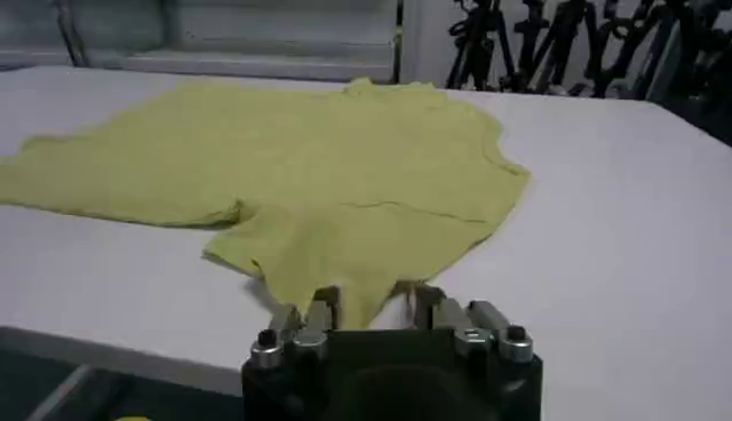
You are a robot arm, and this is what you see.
1. distance from camera to point x=671, y=376?
(A) 398mm (B) 1897mm (C) 868mm (D) 182mm
D
2. Determine whether point x=702, y=358 is positioned at a distance of less than 92mm from the camera.
(A) Yes (B) No
B
3. Next, the distance between point x=259, y=26 and point x=702, y=358.
(A) 428mm (B) 1402mm (C) 775mm
B
4. In this picture, how far from the camera is point x=26, y=267?
(A) 127mm (B) 236mm (C) 436mm (D) 69mm
B
5. How far does point x=614, y=231 lie from the point of view of this shot?
(A) 279mm (B) 190mm
A
6. Point x=629, y=232 and point x=662, y=128: which one is nearer to the camera?
(A) point x=662, y=128 (B) point x=629, y=232
B
7. Can you tell how far point x=259, y=26 is from the camera?
(A) 1267mm (B) 2454mm (C) 338mm (D) 654mm
A
8. From point x=629, y=232, how far is point x=26, y=267?
(A) 610mm (B) 411mm (C) 277mm (D) 905mm
B
